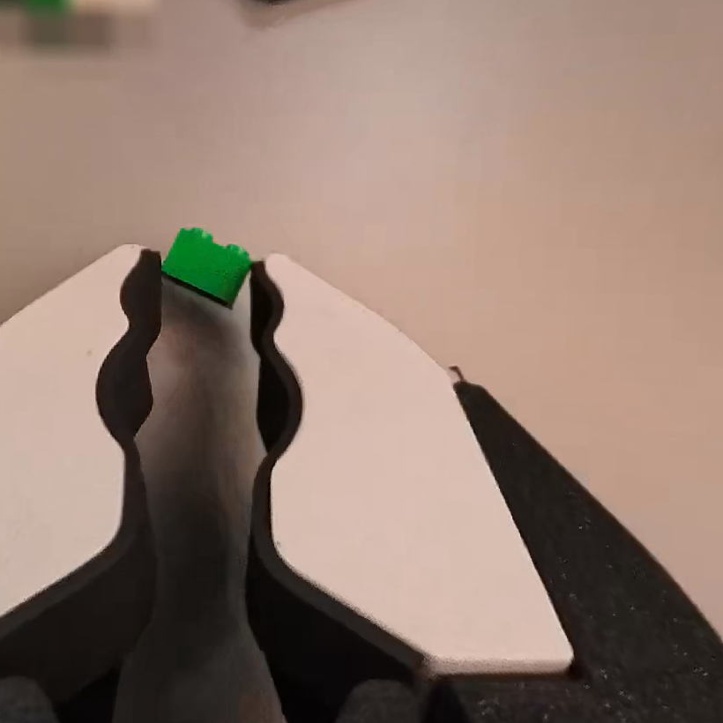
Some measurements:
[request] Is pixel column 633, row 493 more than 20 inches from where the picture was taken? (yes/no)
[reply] No
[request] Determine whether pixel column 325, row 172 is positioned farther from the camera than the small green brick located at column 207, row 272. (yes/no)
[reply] Yes
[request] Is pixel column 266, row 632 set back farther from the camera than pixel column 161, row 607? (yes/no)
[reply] No
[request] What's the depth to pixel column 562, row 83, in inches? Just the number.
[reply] 7.7
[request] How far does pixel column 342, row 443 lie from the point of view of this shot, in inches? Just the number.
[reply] 3.4
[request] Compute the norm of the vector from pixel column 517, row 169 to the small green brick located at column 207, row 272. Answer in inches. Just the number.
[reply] 3.5
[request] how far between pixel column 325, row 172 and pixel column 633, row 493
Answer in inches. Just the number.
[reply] 4.0
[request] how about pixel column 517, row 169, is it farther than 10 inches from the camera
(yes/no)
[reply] No
